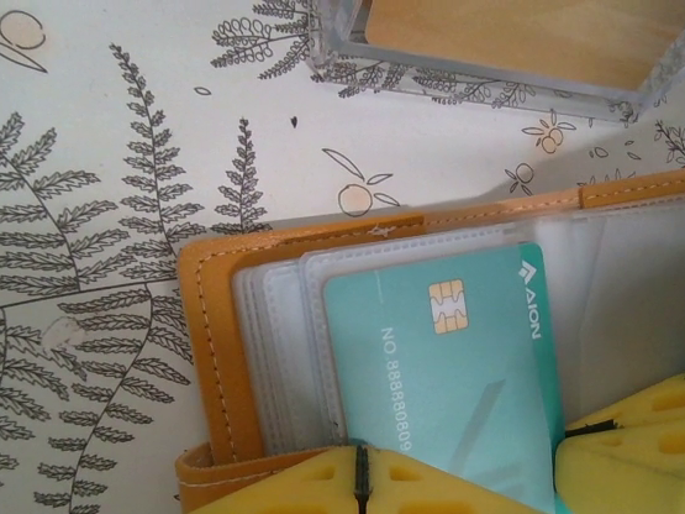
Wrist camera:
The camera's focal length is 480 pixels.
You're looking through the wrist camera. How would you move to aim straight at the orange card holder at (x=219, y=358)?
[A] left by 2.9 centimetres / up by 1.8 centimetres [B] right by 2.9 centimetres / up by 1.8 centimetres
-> A
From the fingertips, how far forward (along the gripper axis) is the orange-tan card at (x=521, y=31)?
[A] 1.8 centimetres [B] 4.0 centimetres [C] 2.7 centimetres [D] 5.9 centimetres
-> D
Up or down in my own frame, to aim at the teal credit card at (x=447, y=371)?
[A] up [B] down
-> A
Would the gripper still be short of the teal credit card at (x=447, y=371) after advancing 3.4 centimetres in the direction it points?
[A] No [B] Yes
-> A
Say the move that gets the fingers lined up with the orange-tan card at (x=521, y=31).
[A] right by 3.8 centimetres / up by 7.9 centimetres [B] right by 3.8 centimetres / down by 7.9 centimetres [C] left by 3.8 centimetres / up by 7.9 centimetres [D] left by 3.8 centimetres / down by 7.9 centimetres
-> A
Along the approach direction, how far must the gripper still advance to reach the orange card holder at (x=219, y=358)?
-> 1.2 centimetres.
